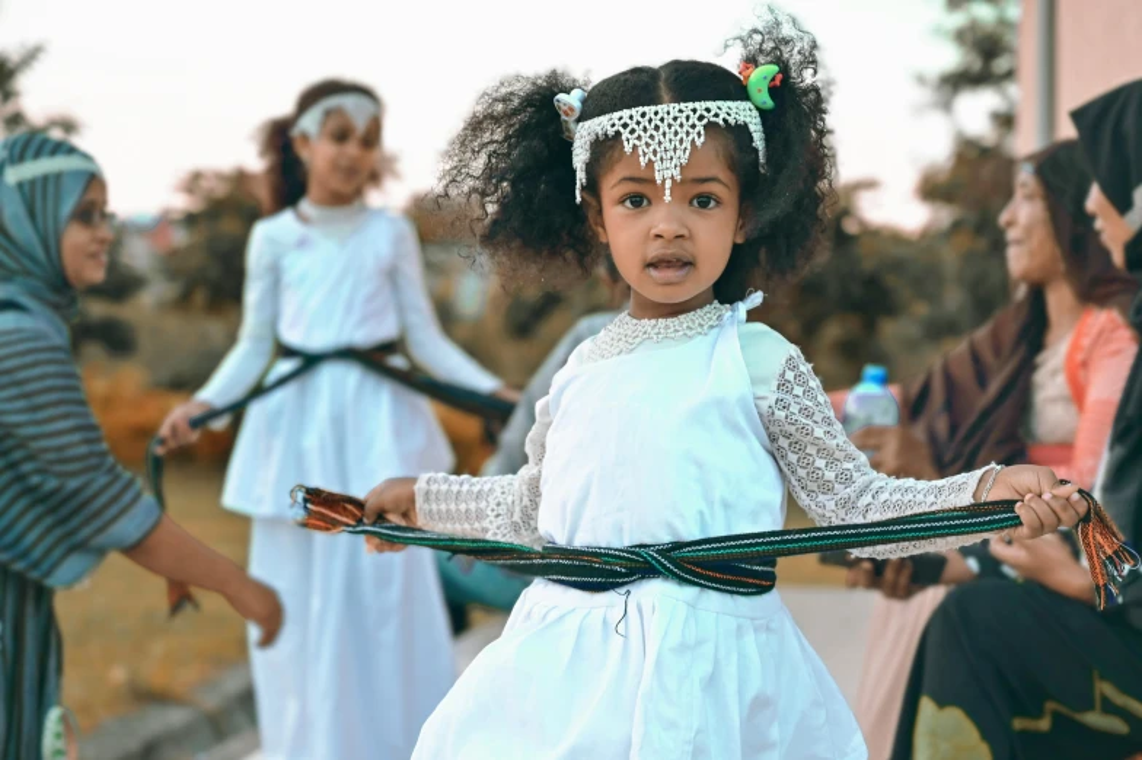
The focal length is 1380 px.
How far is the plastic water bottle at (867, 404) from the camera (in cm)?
357.0
